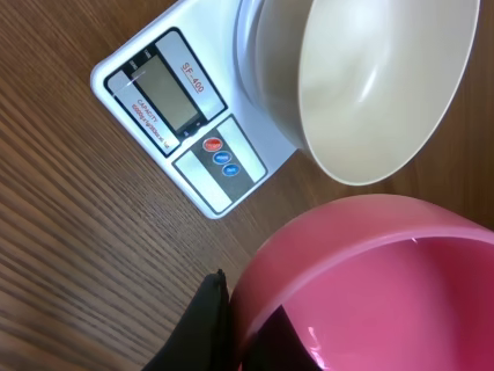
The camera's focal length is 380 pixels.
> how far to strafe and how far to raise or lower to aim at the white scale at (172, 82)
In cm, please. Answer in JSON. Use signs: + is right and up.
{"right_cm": -4.1, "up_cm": 1.4}
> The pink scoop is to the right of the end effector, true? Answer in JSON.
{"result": true}
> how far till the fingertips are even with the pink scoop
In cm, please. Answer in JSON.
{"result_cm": 0.8}
